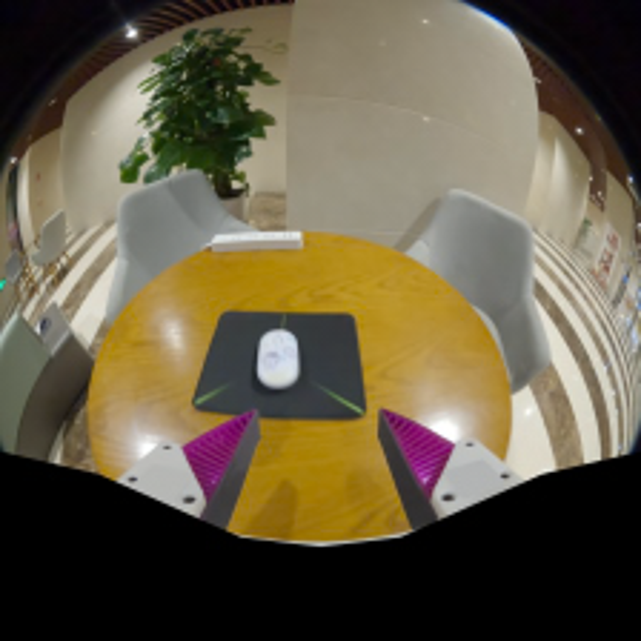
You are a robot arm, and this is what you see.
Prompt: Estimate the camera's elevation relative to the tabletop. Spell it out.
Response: thirteen inches

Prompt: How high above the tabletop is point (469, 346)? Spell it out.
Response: zero inches

